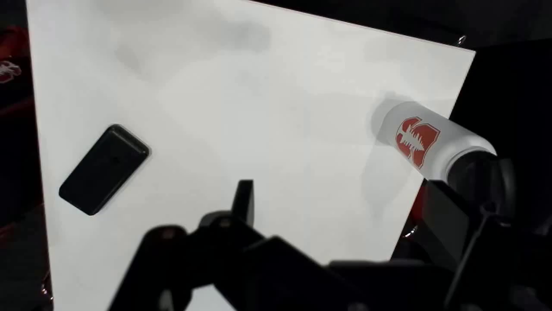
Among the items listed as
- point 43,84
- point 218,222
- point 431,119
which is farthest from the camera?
point 43,84

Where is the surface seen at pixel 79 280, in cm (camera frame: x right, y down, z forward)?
(-46.8, 28.9, 74.3)

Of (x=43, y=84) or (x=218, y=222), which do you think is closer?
(x=218, y=222)

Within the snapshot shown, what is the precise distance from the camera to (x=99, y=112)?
57.8cm

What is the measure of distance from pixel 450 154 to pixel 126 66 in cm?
53.4

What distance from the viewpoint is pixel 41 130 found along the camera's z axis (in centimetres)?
58.6

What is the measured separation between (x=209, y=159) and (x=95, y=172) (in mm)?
220

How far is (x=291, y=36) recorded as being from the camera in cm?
53.8

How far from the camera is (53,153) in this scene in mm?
606

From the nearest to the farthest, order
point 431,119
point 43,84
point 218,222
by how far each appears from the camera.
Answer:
point 218,222 < point 431,119 < point 43,84

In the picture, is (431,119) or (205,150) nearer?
(431,119)

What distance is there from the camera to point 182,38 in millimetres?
536

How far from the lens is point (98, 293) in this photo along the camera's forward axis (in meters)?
0.761

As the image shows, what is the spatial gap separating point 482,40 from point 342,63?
4.261 feet

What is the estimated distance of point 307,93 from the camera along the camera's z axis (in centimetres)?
57.8

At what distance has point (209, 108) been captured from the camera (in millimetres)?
586

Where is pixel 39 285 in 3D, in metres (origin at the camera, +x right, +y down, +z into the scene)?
(-1.388, 0.748, 1.842)

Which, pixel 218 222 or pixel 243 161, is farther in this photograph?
pixel 243 161

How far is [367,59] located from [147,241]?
53.4cm

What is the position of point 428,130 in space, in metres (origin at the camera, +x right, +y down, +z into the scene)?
(0.227, -0.041, 0.480)

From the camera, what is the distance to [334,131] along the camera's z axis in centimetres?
61.0

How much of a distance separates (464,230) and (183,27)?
526 mm

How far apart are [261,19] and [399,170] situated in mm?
399
